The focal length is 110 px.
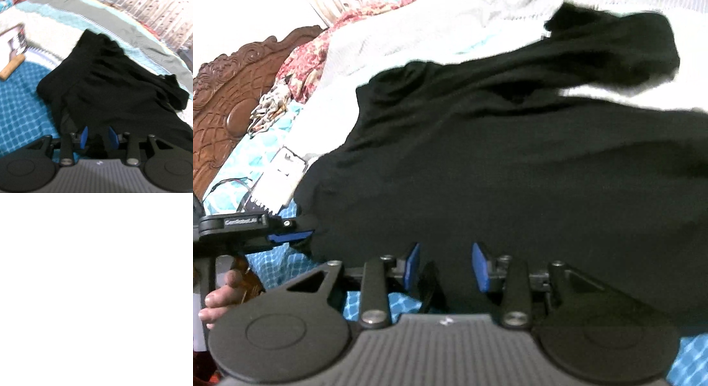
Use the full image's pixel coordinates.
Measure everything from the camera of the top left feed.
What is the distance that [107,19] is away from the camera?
504 mm

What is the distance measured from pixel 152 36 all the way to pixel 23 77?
828mm

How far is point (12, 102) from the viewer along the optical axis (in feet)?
0.482

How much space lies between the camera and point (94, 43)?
0.293m

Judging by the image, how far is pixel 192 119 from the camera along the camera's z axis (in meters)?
0.443

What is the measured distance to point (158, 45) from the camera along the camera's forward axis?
0.627m

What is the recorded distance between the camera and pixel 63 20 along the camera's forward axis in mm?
400

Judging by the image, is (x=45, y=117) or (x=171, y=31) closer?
(x=45, y=117)

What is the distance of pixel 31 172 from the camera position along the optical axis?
0.146ft

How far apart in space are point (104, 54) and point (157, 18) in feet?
4.049

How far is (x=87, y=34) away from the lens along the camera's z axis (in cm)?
30.1

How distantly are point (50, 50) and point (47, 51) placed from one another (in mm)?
13

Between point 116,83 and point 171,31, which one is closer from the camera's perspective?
point 116,83

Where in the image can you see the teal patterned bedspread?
(6, 111)

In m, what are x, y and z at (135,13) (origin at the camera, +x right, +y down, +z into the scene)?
(0.435, -0.965, 0.976)

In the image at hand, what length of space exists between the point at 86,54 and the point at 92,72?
66mm

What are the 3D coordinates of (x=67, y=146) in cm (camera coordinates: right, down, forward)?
(-2.2, 3.7, 7.4)

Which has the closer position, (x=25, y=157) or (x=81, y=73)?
(x=25, y=157)

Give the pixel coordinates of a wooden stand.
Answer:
(12, 69)
